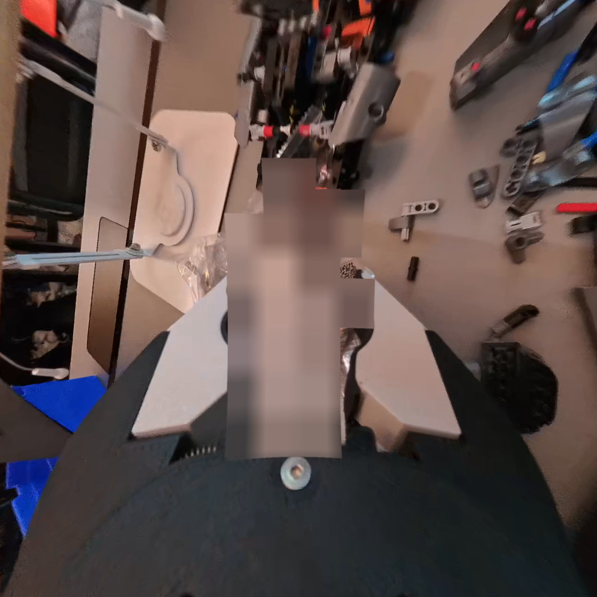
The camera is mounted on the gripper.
So how far away from us is the point at (164,115) in this picture (inches)? Digits only.
Answer:
12.2
How far away from the viewer does the point at (314,573) sit (inches)? Digits only.
Answer:
1.5
Looking at this photo, is the point at (24,193) or the point at (554,181) farther from where the picture was taken?
Answer:
point at (24,193)
Quick one: how much further out is the point at (30,284) than the point at (426,234) (inches)? Digits only.
Answer:
52.9
Quick check: how far is the point at (164,115) from the point at (554,181) (inches)? Digits only.
Answer:
15.2
What is the direct line distance between the point at (314,573) and the point at (30,284) (inches)? Digits only.
Answer:
86.7
Estimate the real-world distance between the point at (426,234) and the point at (195,335). Give it in inches. Digits only.
Answer:
6.3
Range to the point at (195,335) (inches)? Digits only.
Answer:
3.5
